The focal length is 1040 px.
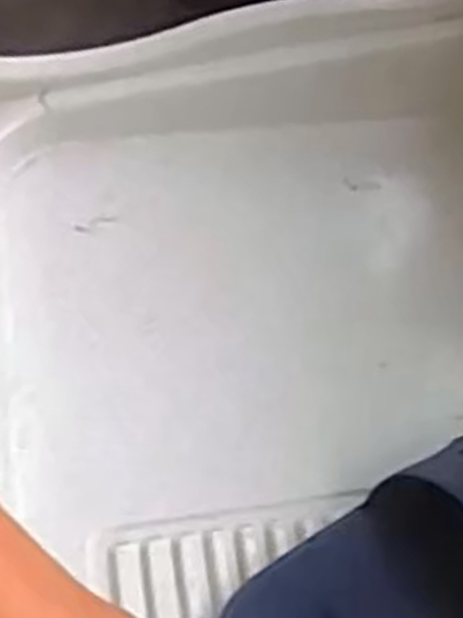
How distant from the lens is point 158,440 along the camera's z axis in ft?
2.008

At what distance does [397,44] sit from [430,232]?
0.126 metres

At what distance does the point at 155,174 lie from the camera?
71.1cm

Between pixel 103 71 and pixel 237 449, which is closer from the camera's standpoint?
pixel 237 449

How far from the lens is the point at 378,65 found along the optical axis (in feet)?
2.286

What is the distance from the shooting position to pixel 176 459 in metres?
0.604

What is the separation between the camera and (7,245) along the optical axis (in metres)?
0.675

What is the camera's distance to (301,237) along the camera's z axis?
69.0 centimetres

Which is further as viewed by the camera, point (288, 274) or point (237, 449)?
point (288, 274)

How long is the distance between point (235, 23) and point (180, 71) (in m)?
0.048

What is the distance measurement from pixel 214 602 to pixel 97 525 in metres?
0.079

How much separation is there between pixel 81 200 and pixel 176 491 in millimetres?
213

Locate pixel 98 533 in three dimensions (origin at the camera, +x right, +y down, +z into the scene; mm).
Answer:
(-72, 123, 572)

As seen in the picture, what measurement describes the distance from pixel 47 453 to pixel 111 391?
5.3 cm

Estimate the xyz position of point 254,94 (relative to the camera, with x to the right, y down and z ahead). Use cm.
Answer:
(1.7, -14.5, 71.5)

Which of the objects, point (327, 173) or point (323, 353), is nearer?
point (323, 353)

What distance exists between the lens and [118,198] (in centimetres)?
70.1

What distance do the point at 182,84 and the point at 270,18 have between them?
0.239ft

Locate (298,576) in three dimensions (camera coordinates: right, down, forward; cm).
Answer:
(3.5, 14.2, 54.1)

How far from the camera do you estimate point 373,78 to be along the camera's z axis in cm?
70.5

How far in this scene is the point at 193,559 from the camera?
567 millimetres
